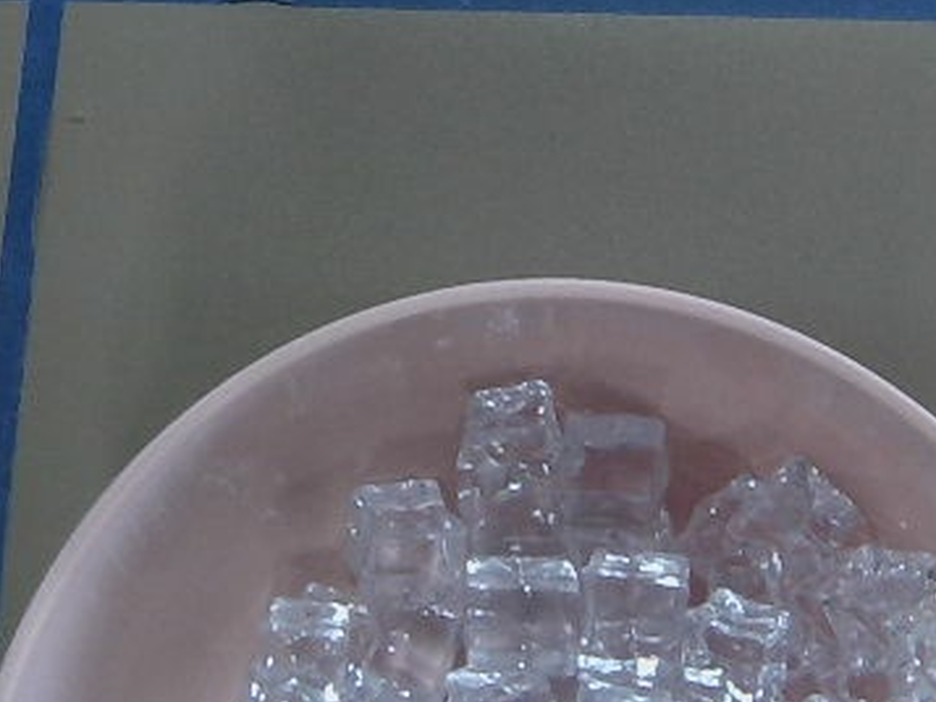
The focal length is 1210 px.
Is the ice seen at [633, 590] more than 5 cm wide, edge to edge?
No

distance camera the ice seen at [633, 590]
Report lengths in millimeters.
259

